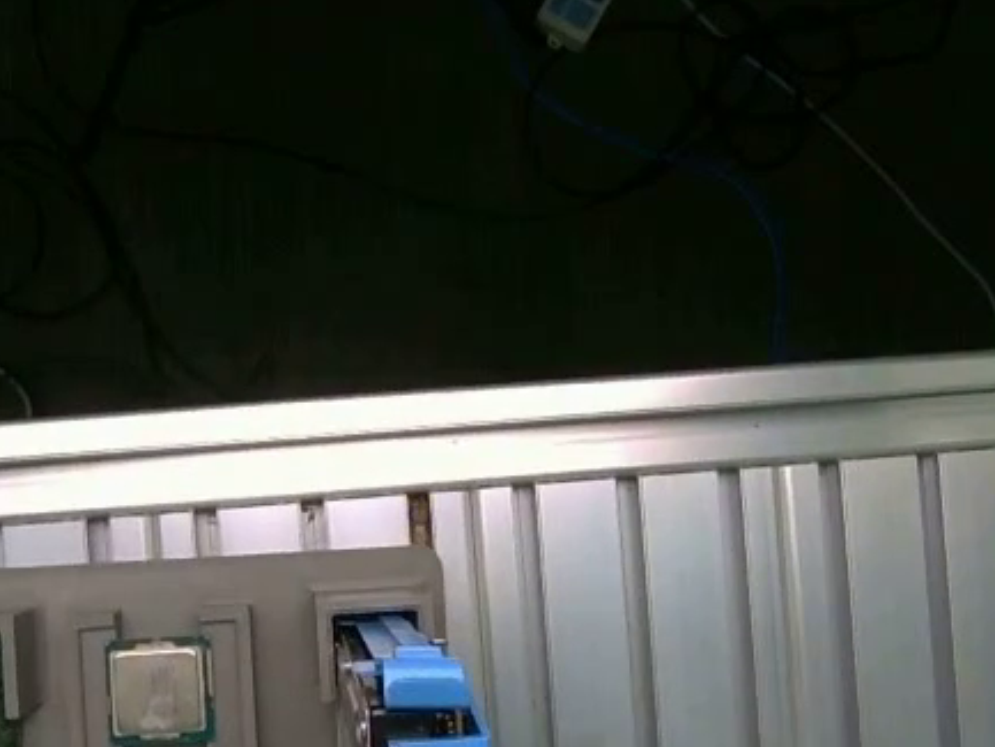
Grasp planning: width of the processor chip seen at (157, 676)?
Around 3.4 cm, I'd say.

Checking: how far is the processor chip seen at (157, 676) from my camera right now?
The processor chip seen at (157, 676) sits about 31.5 cm away.

